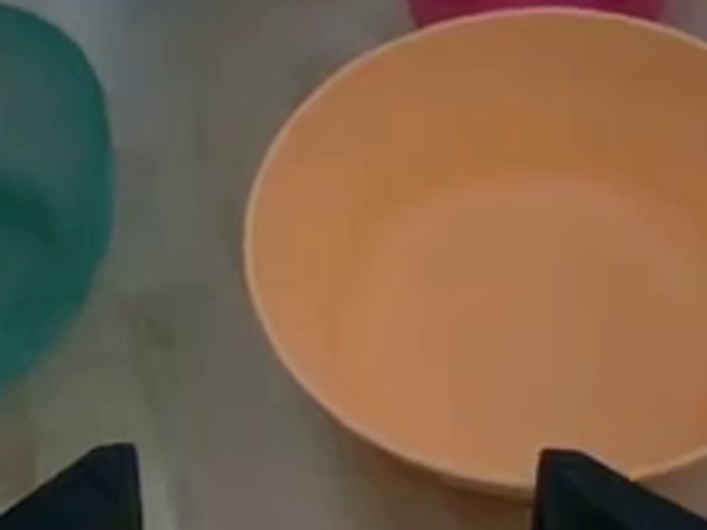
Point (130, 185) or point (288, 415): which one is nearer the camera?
Point (288, 415).
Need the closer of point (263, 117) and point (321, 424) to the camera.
Point (321, 424).
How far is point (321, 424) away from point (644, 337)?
Approximately 4.3 inches.
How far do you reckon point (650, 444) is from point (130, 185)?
Approximately 8.6 inches.
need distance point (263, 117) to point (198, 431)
Approximately 5.6 inches.
